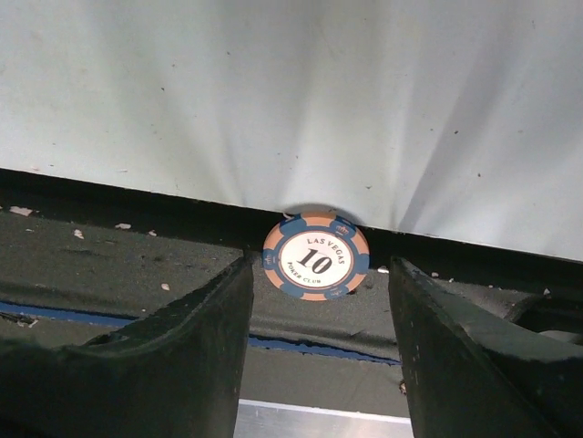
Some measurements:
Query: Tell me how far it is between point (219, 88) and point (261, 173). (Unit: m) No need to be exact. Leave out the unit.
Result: 0.03
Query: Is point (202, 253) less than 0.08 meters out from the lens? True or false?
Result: false
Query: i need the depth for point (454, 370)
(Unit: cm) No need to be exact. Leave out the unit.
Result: 7
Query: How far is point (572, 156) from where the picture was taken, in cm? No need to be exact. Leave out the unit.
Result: 11
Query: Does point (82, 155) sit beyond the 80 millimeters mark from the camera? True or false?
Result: true
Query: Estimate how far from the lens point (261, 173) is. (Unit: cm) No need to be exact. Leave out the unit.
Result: 13
